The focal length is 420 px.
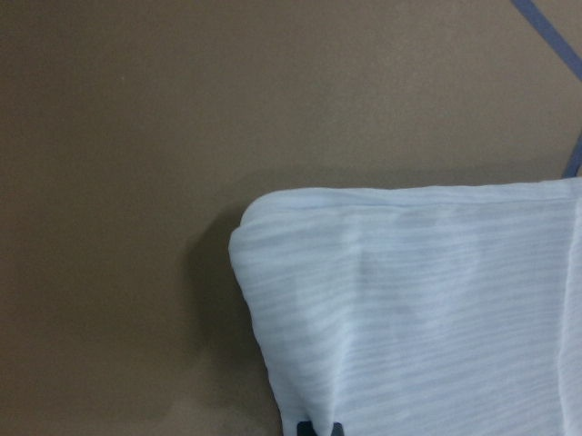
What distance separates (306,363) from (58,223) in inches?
3.75

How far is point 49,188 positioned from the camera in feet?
0.43

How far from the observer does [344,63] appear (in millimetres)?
172

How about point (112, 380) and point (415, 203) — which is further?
point (415, 203)

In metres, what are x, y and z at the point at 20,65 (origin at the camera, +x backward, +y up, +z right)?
(-0.129, 0.048, -0.083)

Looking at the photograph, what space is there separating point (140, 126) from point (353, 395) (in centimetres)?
13.0

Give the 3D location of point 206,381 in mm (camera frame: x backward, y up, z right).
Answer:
(-153, -58, -31)

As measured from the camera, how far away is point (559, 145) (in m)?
0.22

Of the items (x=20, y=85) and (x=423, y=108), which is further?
(x=423, y=108)

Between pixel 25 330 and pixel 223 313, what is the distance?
6.2cm

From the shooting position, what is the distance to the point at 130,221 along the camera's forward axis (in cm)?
14.2

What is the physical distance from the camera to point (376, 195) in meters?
0.17

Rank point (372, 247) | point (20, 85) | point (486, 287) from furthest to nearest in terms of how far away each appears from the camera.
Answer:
1. point (486, 287)
2. point (372, 247)
3. point (20, 85)

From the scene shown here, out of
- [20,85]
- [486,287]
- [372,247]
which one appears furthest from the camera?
[486,287]

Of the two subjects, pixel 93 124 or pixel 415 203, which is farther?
pixel 415 203

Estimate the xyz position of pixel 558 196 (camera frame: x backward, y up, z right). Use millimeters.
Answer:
(-217, 12, 137)

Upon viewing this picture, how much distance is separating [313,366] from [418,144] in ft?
0.34

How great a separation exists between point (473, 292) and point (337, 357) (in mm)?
78

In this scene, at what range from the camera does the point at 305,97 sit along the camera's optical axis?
16.6 centimetres

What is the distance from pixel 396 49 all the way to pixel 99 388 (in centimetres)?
17.4

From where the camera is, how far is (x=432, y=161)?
189 mm

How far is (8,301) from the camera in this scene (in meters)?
0.13

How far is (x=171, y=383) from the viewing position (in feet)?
0.49
